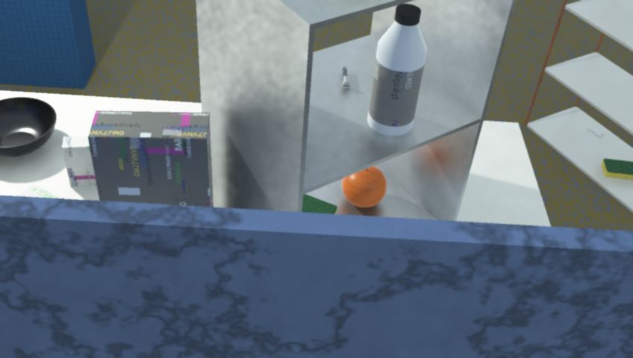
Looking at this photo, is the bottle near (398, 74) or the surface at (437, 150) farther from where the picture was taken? The surface at (437, 150)
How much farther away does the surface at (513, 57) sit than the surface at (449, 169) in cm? 175.1 centimeters
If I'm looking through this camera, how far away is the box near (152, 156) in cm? 95.2 centimeters
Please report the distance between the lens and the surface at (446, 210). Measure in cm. 112.4 centimeters
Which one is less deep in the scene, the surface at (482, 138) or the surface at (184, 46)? The surface at (482, 138)
